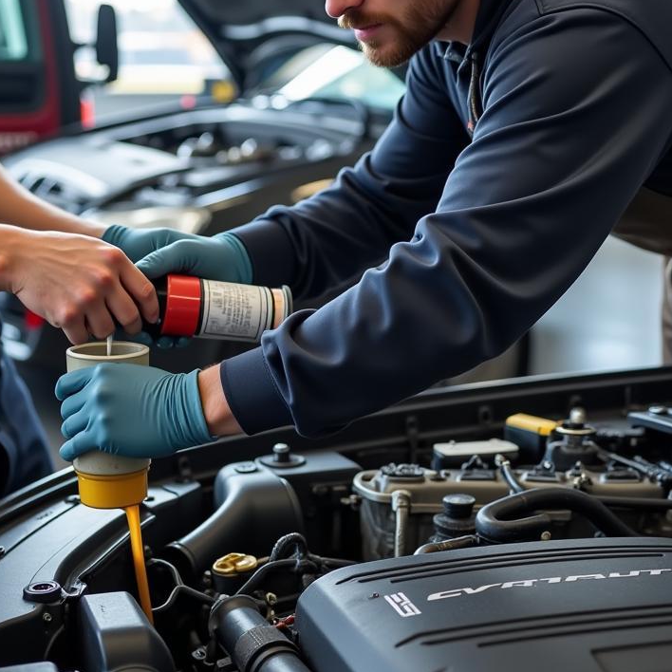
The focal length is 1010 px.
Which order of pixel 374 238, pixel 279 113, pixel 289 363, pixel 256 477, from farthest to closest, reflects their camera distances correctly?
pixel 279 113, pixel 374 238, pixel 256 477, pixel 289 363

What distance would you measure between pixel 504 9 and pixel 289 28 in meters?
2.46

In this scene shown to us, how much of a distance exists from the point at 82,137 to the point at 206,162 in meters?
0.75

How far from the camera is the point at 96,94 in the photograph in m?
9.28

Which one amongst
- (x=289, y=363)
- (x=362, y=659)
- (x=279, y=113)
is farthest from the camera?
(x=279, y=113)

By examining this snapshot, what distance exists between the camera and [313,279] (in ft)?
5.66

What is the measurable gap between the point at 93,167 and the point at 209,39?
0.73 meters

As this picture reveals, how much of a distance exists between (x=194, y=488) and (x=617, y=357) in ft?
10.00

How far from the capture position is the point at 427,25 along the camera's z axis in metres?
1.41

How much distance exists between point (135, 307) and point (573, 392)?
0.83 m

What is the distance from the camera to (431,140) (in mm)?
1755

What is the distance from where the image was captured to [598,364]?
4.07 metres

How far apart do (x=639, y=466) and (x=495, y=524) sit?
380 millimetres

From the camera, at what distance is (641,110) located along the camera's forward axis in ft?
3.95

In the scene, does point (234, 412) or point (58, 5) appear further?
point (58, 5)

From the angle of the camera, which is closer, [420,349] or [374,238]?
[420,349]

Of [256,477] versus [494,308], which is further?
[256,477]

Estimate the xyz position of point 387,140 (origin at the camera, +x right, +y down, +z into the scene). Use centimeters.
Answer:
(9, -34, 180)

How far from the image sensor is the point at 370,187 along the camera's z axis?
1790 mm

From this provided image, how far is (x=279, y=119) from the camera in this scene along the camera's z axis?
410 cm

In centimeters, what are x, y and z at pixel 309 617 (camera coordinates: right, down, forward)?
(-3, 27, 98)

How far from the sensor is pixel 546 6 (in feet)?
4.12

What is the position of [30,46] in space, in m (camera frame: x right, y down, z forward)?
(-1.47, -1.40, 4.88)
